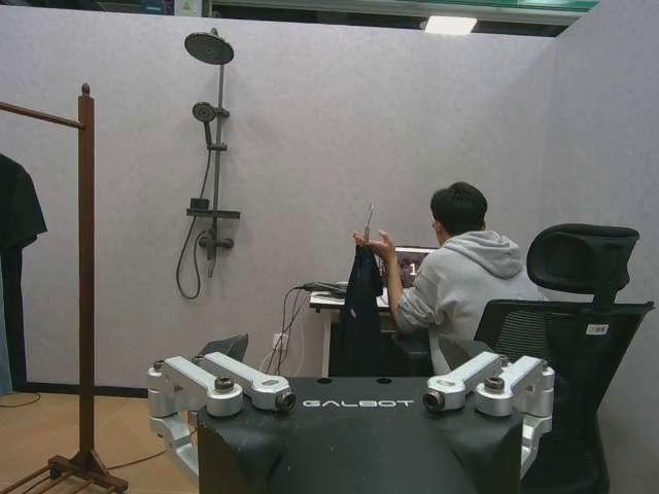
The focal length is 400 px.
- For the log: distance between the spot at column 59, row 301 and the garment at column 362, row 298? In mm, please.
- They're about 1948 mm apart.
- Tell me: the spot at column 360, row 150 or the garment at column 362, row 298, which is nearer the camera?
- The garment at column 362, row 298 is nearer.
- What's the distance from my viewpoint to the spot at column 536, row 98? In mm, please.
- Approximately 2249 mm.
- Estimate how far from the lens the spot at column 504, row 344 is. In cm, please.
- I'd say 102.0 cm.
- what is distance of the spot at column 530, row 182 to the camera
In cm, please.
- Close to 228.5 cm.
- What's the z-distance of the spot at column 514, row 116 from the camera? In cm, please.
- About 225.7 cm.
